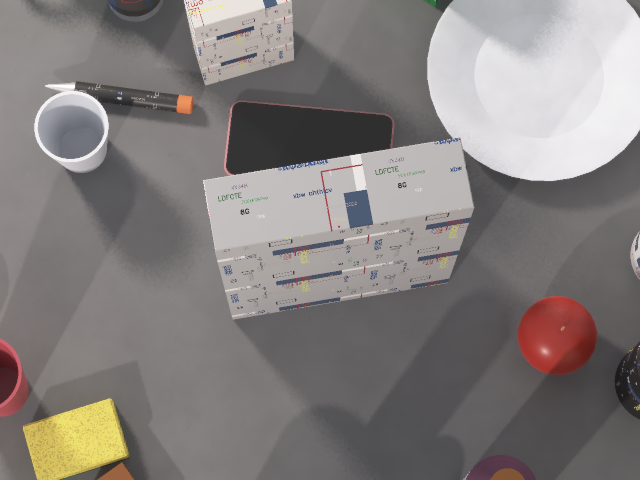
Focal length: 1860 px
What's nearer the camera in this picture, the plate near (x=538, y=83) or pixel (x=436, y=185)?
pixel (x=436, y=185)
Depth comparison between the marker near (x=130, y=96) and pixel (x=342, y=199): which is farther?
marker near (x=130, y=96)
Checking: how far is pixel (x=199, y=5) from my camera right now (centimeters)? Digits only.
164
depth of the phone near (x=299, y=135)
Measure in centimeters. Digits only.
178
Range to pixel (x=35, y=132) (centimeters)? Digits only.
171
